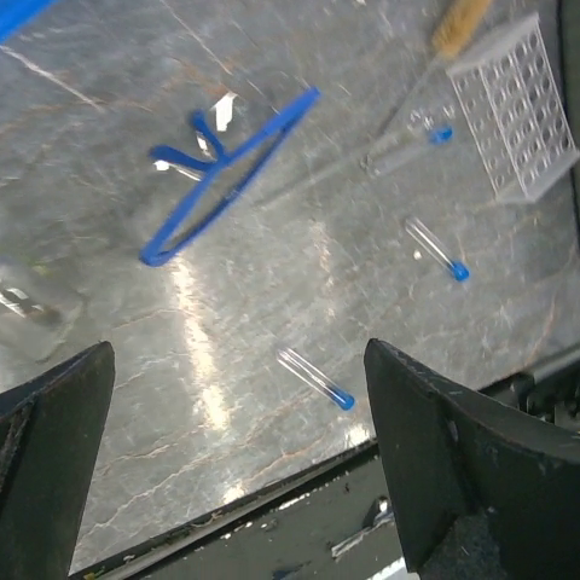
Does the brush near 467,18 appear somewhere other than left of the photo's centre?
1) no
2) yes
2
Suppose the picture were reflected as in a mirror. Where would the brush near 467,18 sit relative to the gripper, right or left?
1) left
2) right
1
